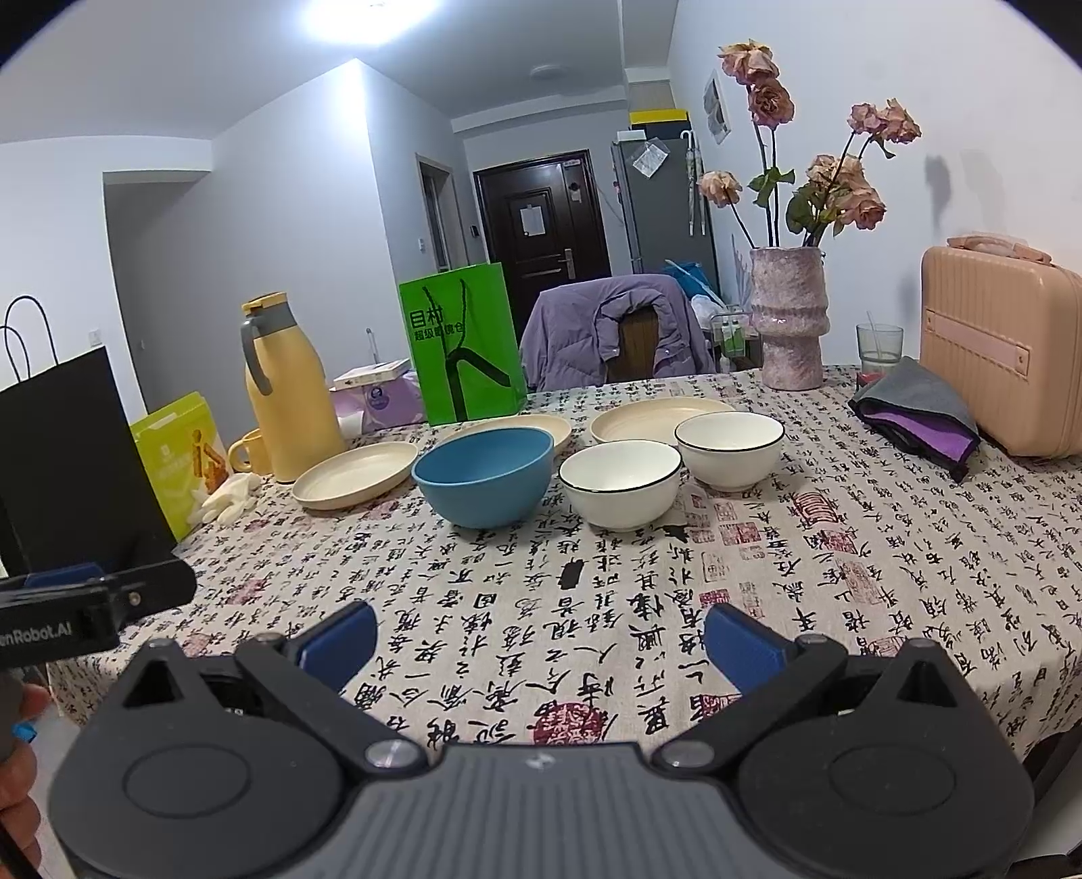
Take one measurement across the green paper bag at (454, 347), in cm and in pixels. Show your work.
Actual size ≈ 19.2 cm
Edge pixels: (412, 356), (515, 335)
Size in the image = √((515 - 412)² + (356 - 335)²) = 105 px
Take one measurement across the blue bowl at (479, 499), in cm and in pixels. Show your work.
Actual size ≈ 12.9 cm
Edge pixels: (422, 492), (552, 468)
Size in the image = √((552 - 422)² + (492 - 468)²) = 132 px
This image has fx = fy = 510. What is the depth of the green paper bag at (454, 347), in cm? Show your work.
Depth = focal length × actual size / size in the image = 510 × 19.2 / 105 = 93.3 cm
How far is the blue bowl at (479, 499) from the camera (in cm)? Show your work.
Depth = focal length × actual size / size in the image = 510 × 12.9 / 132 = 49.8 cm
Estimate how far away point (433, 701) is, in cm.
31.3
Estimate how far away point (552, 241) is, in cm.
473.2
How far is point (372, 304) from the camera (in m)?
2.97
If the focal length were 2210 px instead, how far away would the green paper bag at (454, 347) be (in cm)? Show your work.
Depth = focal length × actual size / size in the image = 2210 × 19.2 / 105 = 404.1 cm
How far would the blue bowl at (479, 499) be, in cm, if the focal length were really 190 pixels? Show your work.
Depth = focal length × actual size / size in the image = 190 × 12.9 / 132 = 18.6 cm
